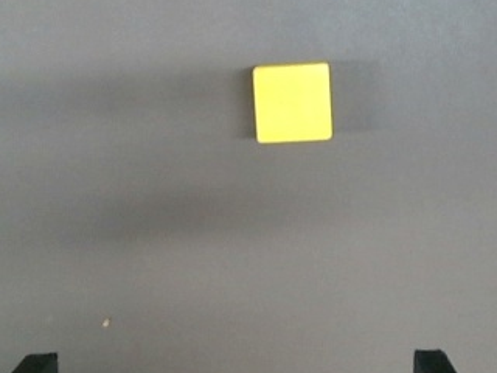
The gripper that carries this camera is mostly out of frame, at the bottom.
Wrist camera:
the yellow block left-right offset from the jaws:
23 millimetres to the right
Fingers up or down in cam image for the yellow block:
up
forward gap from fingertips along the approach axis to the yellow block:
238 millimetres
